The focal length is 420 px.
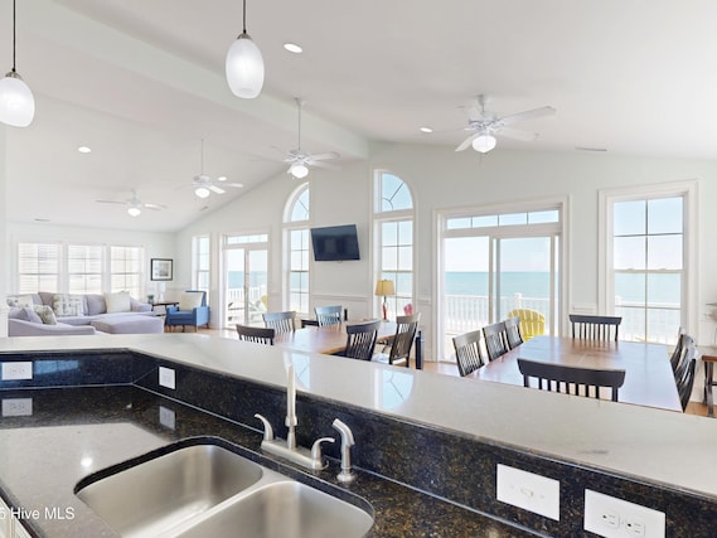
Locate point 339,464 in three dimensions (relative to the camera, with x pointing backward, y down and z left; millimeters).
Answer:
(-1092, 509, 49)

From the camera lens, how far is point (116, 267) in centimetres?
988

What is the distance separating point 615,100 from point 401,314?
13.5 ft

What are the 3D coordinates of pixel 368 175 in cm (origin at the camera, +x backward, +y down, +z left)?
(-648, -145, -16)

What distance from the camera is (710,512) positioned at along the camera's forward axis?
66 centimetres

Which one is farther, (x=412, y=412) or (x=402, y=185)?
(x=402, y=185)

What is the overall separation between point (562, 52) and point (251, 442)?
2646mm

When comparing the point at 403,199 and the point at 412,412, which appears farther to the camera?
the point at 403,199

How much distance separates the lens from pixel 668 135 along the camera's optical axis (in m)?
3.46

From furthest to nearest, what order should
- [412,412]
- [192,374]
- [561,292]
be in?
[561,292], [192,374], [412,412]

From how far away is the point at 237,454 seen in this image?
1.24 metres

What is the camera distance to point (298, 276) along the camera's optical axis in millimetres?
7872

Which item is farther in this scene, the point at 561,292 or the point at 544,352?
the point at 561,292

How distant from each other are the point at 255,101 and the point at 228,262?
5593 mm

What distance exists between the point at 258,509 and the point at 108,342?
1.43 meters

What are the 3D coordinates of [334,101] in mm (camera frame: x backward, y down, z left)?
(-4374, -1751, 249)

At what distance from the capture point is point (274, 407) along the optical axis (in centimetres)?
129

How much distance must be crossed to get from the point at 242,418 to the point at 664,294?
460cm

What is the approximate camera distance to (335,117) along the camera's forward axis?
16.9 feet

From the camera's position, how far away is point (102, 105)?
13.0 feet

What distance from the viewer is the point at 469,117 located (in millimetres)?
3642

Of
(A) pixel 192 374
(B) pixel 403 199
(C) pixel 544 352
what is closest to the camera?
(A) pixel 192 374

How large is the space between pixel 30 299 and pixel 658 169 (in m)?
10.1
